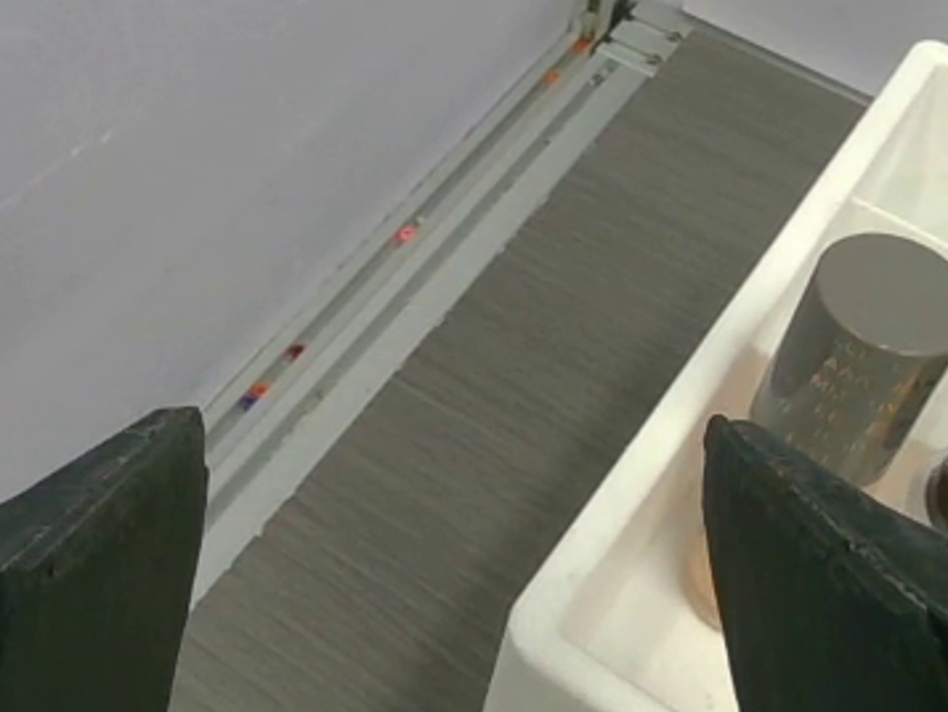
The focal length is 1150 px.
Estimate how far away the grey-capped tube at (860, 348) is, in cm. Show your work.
Physical size ≈ 2.8 cm
Endpoints: (797, 310), (933, 392)
Size in the image = √((933 − 797)² + (392 − 310)²) = 159 px
Depth = focal length × physical size / size in the image = 1150 × 2.8 / 159 = 20.3 cm
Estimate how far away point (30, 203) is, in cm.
41.2
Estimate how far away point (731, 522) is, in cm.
13.2
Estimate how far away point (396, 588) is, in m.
0.503
